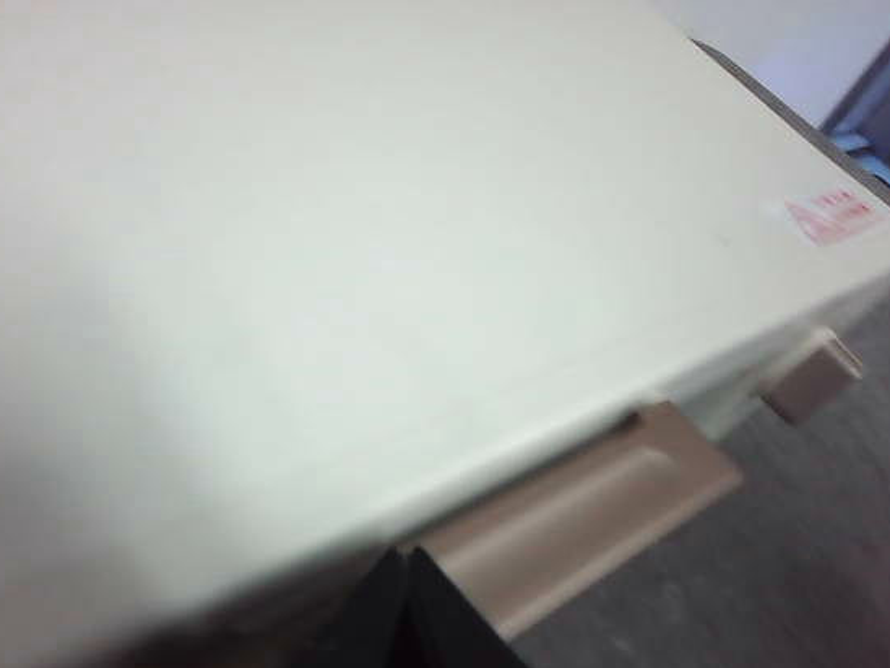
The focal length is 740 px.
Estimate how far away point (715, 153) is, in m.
0.239
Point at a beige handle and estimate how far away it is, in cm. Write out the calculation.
Pixel: (527, 548)
Opposite edges: (550, 464), (618, 564)
Span in pixels = sqrt((618 - 550)**2 + (564 - 464)**2) = 121 px
Physical span ~ 2.4 cm
Depth = focal length * physical span / span in pixels = 740 * 2.4 / 121 = 14.7 cm
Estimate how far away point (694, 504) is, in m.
0.162
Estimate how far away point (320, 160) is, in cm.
17.8
